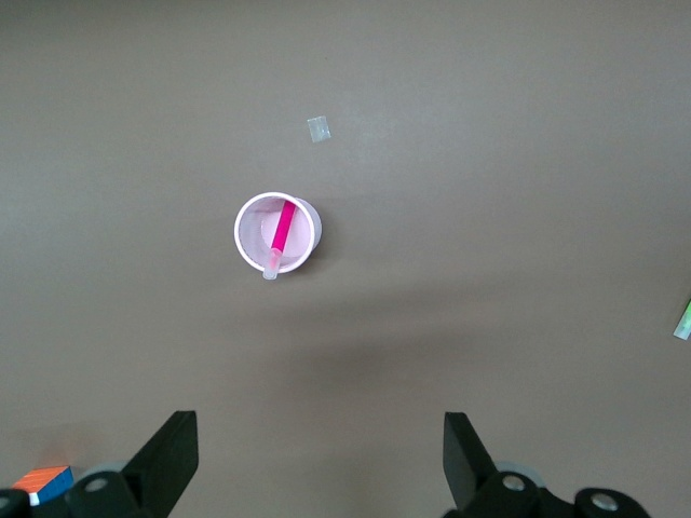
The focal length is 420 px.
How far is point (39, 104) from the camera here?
551mm

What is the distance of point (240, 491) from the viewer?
61.6 centimetres

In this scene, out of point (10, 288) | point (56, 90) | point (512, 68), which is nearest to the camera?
point (512, 68)

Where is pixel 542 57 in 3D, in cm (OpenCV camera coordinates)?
(23.7, -25.3, 50.8)

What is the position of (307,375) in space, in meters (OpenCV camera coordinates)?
(-0.058, 0.156, 0.584)

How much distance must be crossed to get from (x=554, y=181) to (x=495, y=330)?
0.21 m

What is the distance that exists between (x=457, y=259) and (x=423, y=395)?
7.66 inches

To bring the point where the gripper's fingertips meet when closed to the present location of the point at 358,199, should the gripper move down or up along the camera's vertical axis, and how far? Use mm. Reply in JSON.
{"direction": "up", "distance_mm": 146}

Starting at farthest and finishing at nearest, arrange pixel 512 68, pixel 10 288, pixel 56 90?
1. pixel 10 288
2. pixel 56 90
3. pixel 512 68

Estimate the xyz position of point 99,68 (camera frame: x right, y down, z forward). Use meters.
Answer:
(-0.324, -0.254, 0.540)

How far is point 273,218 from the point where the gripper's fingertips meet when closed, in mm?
413

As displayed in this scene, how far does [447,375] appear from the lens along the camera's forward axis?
0.57 metres

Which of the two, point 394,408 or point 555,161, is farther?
point 394,408

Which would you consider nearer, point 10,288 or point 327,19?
point 327,19

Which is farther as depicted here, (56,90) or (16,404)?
(16,404)

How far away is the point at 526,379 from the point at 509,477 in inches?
20.32

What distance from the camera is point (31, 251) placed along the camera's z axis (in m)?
0.58

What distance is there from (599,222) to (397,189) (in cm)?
26.3

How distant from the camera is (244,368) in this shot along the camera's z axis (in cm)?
58.8

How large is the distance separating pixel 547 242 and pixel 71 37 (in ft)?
2.20

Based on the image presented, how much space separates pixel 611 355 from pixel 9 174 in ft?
2.80

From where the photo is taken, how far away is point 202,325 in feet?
1.91

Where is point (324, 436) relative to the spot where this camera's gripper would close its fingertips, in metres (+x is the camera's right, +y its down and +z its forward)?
(-0.025, 0.185, 0.432)

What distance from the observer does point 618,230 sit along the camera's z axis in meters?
0.53

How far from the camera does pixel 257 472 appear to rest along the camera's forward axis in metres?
0.61

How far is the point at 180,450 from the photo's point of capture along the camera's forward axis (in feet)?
0.45

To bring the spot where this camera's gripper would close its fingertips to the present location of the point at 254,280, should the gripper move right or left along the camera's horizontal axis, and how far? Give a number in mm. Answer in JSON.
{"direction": "left", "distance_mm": 118}
